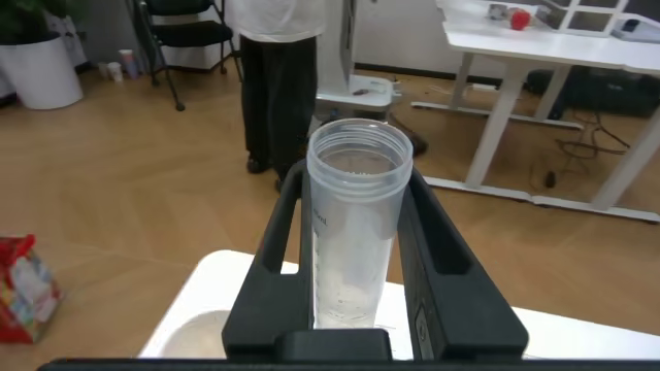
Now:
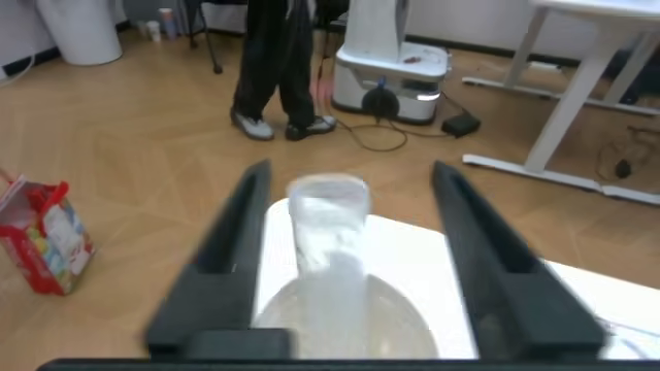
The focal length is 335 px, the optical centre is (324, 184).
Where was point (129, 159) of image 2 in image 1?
[94, 202]
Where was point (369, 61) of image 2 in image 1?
[321, 95]
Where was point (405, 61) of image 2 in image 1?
[354, 93]
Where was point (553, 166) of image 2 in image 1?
[490, 181]
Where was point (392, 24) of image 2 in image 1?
[338, 62]
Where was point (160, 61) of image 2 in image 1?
[122, 101]
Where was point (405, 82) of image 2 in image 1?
[356, 113]
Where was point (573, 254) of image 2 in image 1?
[508, 260]
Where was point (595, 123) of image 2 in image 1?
[530, 137]
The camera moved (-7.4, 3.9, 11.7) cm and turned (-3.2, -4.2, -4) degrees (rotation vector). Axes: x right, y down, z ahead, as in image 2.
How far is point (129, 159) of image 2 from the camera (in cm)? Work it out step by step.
Same point in image 1: (94, 202)
Lens distortion: small
Without the rotation = (94, 202) rotated by (3.2, 4.2, 4) degrees = (128, 168)
Disparity in y = 168 - 159 = 9 px, too small to triangulate
Depth ≈ 147.0 cm
